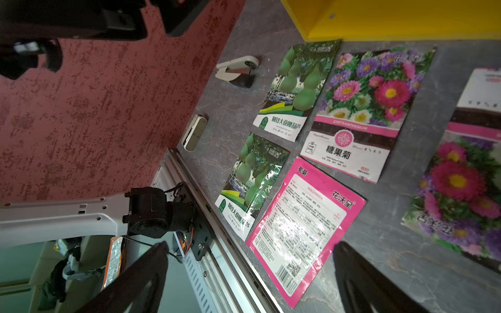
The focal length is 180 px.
Q: Express the location of the small white clip relative to the camera as a 3D vector in centimetres, with the axes being x forward, y left, z up.
A: [45.1, 2.7, 20.1]
